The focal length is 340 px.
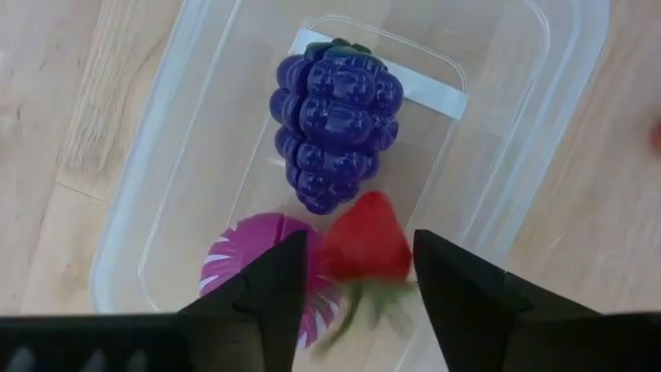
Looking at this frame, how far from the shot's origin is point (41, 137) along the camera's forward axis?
0.177 metres

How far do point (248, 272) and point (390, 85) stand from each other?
7.6cm

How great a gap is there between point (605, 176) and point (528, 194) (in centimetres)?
3.1

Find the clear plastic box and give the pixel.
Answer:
(155, 196)

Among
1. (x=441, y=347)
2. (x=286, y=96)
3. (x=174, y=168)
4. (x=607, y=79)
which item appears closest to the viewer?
(x=441, y=347)

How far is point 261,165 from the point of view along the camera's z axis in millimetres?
160

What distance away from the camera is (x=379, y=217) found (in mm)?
120

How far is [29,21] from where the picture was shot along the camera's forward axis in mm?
175

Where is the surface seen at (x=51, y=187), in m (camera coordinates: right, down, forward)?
(-0.152, -0.001, 0.178)

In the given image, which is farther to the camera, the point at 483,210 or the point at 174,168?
the point at 174,168

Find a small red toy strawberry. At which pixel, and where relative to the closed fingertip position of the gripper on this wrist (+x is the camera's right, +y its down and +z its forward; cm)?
(364, 243), offset (0.1, 0.0, 0.6)

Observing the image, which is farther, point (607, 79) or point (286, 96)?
point (607, 79)

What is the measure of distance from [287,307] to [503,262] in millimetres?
109

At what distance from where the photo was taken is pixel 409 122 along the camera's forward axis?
0.149 meters

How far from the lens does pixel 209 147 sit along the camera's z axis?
6.43 inches

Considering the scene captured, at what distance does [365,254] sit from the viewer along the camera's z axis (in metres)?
0.116

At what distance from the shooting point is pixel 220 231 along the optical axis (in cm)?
16.5

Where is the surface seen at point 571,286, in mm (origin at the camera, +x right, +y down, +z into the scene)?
(103, 42, 142)

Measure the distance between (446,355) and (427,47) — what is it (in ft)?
0.402
